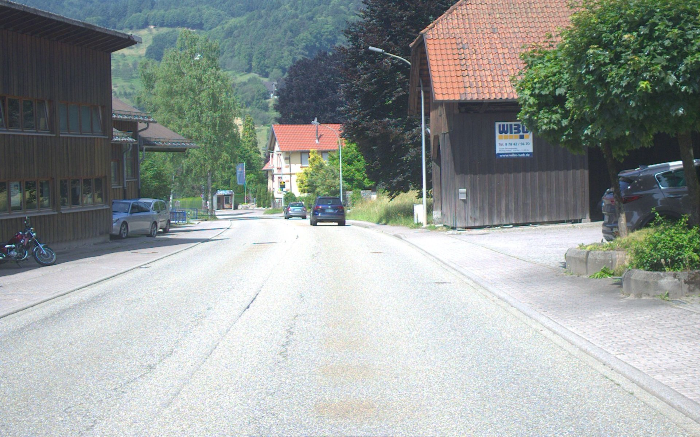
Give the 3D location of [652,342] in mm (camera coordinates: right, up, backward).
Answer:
(3017, -1257, -12346)

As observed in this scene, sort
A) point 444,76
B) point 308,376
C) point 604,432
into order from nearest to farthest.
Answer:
point 604,432 → point 308,376 → point 444,76

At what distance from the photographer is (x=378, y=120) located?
58757 mm

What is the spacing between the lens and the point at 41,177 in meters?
37.1

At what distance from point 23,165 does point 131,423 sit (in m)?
28.8

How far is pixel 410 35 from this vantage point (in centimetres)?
5822

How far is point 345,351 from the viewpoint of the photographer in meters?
12.3

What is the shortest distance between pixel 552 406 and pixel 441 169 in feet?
159

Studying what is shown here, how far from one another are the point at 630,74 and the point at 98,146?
2886cm

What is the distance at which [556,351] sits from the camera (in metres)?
12.3

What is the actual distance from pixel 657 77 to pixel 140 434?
9.13 meters

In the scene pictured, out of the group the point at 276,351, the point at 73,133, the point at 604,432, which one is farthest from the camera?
the point at 73,133

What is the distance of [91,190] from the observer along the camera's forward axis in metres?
41.2

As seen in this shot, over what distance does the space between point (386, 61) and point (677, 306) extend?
4597 cm

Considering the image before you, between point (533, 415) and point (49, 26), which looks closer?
point (533, 415)

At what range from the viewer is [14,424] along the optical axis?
8.59 m

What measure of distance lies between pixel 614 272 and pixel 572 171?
25.0 metres

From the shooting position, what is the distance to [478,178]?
4410cm

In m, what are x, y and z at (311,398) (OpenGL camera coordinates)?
(-0.27, -1.38, -9.38)

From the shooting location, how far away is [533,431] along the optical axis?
804 centimetres

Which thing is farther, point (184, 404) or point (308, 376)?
point (308, 376)

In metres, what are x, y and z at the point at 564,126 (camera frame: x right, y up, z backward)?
(3.40, 1.36, -19.60)

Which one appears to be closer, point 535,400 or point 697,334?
point 535,400
